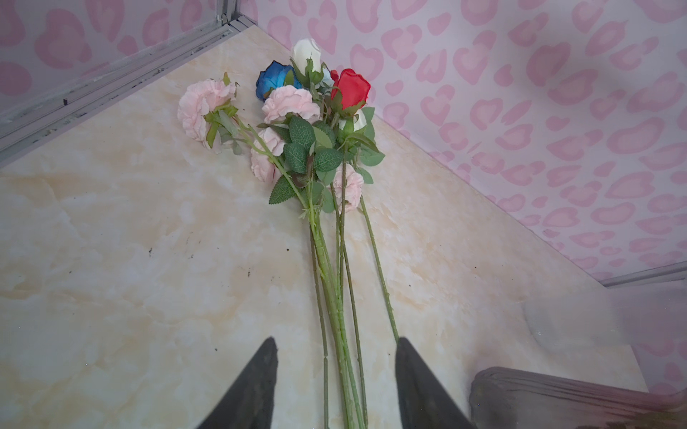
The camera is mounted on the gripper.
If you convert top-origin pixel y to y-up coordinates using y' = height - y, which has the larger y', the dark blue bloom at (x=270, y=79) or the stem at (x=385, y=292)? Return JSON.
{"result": "the dark blue bloom"}
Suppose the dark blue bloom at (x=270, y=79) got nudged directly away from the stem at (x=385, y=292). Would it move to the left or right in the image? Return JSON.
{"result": "left"}
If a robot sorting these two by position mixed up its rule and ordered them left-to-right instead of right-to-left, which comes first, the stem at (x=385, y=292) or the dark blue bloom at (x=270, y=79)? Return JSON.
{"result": "the dark blue bloom"}
